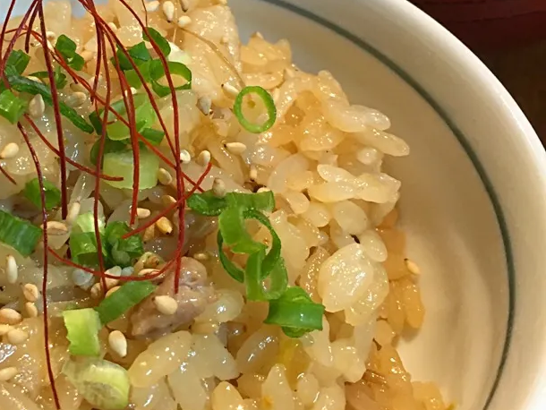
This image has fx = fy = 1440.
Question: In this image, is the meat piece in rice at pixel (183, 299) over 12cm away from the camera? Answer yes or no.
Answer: Yes

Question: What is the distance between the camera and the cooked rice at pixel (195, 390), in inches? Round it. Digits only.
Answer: 8

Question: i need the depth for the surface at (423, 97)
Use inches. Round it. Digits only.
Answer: 9

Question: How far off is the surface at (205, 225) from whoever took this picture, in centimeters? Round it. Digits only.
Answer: 22

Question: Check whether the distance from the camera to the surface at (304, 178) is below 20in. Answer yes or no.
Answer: Yes

